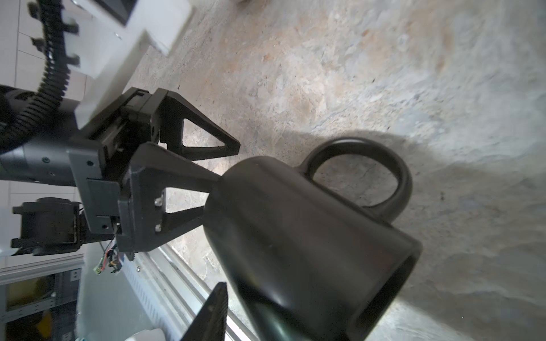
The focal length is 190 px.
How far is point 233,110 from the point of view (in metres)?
0.232

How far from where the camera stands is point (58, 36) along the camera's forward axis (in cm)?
10.5

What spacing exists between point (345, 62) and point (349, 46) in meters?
0.012

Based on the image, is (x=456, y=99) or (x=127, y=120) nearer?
(x=456, y=99)

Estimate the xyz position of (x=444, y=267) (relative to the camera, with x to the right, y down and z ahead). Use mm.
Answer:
(106, 48, 112)

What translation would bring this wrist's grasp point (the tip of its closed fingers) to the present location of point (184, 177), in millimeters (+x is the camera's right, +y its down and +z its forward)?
(-53, -53, 32)

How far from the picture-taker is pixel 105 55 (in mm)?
111

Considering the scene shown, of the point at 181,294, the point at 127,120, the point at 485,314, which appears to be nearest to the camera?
the point at 485,314

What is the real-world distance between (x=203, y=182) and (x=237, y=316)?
162mm

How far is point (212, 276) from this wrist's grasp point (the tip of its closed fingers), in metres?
0.173

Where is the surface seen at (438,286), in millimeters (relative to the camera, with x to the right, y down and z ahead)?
(104, 59, 113)

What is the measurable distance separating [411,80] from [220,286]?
16.3 cm

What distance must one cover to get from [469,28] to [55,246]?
579mm

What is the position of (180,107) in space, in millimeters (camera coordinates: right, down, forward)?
(-80, -64, 180)

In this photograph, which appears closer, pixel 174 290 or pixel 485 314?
pixel 485 314

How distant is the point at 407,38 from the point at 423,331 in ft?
0.576

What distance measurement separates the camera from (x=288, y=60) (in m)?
0.186

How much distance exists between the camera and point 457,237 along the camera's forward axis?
10.9cm

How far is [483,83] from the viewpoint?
0.106 m

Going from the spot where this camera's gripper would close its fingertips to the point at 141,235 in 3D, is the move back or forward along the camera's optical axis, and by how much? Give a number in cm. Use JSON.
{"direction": "forward", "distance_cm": 3.5}

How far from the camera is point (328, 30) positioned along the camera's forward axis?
0.162m

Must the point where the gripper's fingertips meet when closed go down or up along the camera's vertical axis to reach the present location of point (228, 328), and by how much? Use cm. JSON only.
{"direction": "down", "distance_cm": 10.7}

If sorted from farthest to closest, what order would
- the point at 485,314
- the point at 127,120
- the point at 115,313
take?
the point at 115,313
the point at 127,120
the point at 485,314

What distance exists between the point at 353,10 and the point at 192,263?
31.3 cm

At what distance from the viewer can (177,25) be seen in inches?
4.28

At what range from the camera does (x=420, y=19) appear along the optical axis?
12.4cm

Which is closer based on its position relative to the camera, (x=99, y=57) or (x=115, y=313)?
(x=99, y=57)
